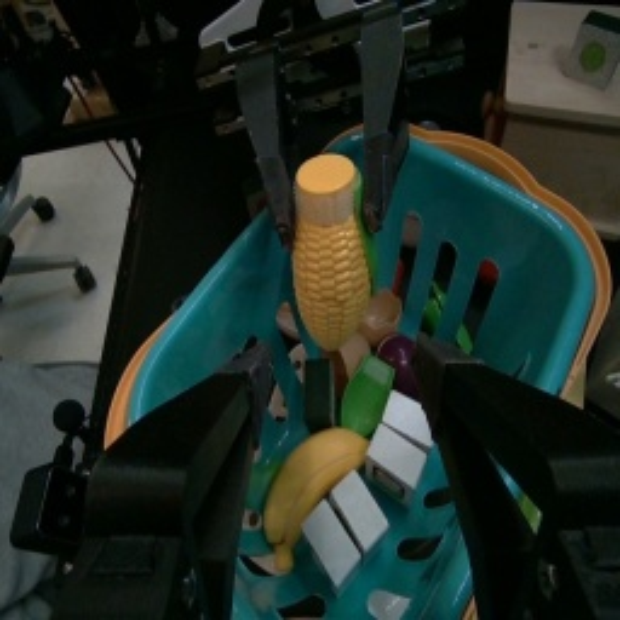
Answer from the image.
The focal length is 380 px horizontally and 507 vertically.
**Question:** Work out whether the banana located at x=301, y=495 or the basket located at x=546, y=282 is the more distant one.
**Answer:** the banana

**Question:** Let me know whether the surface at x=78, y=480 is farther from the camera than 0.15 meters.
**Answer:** yep

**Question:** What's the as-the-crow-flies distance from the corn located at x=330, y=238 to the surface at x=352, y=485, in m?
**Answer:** 0.136 meters

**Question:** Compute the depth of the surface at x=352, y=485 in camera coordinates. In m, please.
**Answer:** 0.248 meters

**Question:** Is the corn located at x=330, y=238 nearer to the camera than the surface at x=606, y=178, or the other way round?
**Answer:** the corn located at x=330, y=238

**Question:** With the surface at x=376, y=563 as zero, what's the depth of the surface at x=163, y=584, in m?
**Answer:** -0.177 meters

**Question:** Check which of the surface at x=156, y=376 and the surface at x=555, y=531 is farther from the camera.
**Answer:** the surface at x=156, y=376

